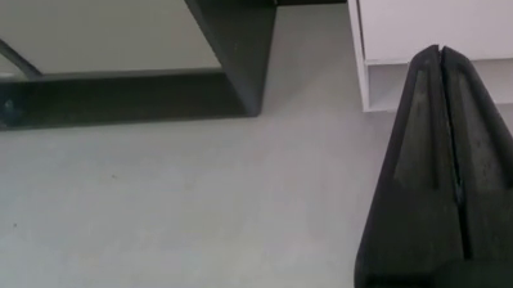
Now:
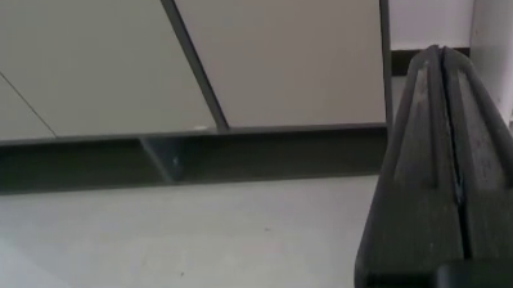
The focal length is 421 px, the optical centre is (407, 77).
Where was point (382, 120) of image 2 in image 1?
[217, 64]
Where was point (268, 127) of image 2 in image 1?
[89, 74]
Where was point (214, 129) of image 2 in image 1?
[22, 76]
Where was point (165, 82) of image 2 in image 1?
out of view
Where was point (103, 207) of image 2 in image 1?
out of view
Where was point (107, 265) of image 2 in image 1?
out of view
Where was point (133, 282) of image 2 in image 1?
out of view
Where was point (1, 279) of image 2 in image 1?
out of view
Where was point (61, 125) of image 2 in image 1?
out of view
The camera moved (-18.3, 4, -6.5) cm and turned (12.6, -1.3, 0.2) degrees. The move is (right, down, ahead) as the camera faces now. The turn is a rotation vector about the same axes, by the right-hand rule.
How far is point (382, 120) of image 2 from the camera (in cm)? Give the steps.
In image 1: (217, 64)
Lens distortion: small
Without the rotation = (217, 64) rotated by (-12.6, 1.3, -0.2) degrees = (225, 158)
Shift in x = 225 - 382 = -157 px
Pixels from centre = 225 - 407 = -182 px
Depth = (focal length × move right - pixels from centre × move ahead) / shift = (421 × (-18.3) - (-182) × (-6.5)) / (-157) = (-7704.3 - 1183) / (-157) = -8887.3 / (-157) = 56.6 cm
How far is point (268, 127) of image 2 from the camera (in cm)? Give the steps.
In image 1: (89, 74)
Lens distortion: too large to triangulate
Estimated depth ≈ 55.4 cm
